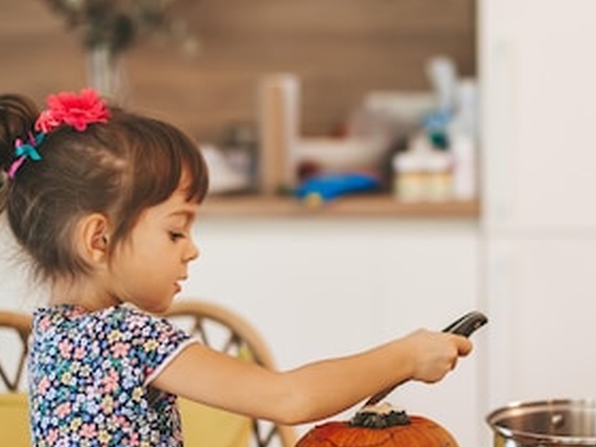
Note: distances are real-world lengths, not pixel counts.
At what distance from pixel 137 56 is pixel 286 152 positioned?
570mm

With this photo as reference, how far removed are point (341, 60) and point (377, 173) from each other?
0.37 m

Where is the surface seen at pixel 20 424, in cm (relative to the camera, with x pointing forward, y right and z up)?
(197, -36, -26)

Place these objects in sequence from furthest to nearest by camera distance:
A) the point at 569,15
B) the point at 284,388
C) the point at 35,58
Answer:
the point at 35,58, the point at 569,15, the point at 284,388

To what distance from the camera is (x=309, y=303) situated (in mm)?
3077

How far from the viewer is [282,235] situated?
3079 millimetres

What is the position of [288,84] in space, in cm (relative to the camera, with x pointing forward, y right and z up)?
(324, -2, 30)

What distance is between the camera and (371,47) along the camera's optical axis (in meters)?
3.58

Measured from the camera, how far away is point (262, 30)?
3.60 meters

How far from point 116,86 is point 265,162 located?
423 millimetres

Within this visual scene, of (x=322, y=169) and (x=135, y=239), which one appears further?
(x=322, y=169)

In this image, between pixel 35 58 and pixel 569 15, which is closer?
pixel 569 15

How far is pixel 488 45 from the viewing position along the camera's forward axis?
2.97 metres

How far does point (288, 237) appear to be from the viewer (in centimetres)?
308

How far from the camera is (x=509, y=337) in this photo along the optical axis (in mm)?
3009

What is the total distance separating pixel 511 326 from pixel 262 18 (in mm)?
1050

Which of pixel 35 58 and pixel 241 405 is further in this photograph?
pixel 35 58

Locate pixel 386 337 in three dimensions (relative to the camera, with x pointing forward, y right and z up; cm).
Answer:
(306, 18, -23)

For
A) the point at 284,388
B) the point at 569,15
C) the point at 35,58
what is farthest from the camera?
the point at 35,58

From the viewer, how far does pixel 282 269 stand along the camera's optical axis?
308 cm

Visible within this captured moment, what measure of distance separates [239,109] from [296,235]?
2.10 feet

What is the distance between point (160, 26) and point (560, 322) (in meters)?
1.20

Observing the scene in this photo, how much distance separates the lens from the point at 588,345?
2.99 meters
